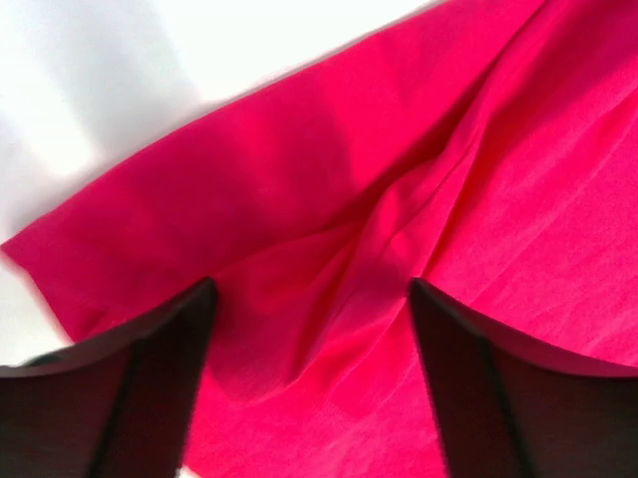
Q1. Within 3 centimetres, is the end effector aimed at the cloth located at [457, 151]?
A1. no

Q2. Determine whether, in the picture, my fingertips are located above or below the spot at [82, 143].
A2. below

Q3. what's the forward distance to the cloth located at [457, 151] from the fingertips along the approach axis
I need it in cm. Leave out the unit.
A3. 3.3

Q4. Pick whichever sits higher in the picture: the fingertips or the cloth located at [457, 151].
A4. the cloth located at [457, 151]

